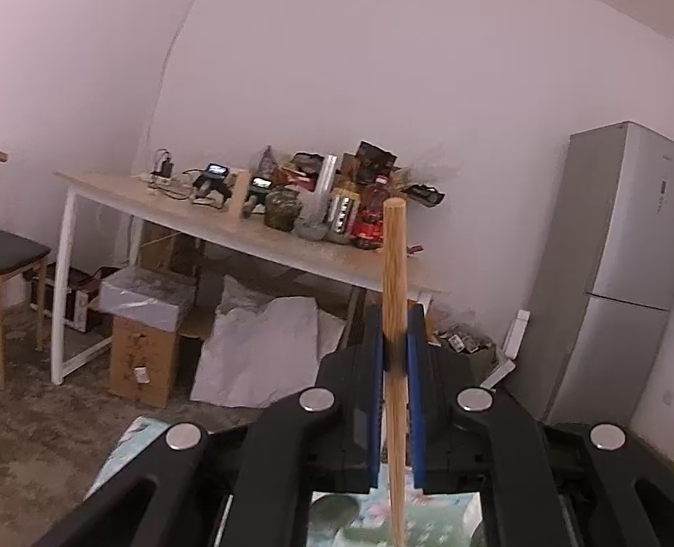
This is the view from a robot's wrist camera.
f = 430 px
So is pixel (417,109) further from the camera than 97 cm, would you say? Yep.
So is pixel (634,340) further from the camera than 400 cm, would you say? Nope.
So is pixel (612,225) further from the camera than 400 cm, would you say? Nope.
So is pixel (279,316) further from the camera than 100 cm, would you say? Yep.
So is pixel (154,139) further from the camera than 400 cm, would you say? Nope.
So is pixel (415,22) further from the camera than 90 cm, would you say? Yep.
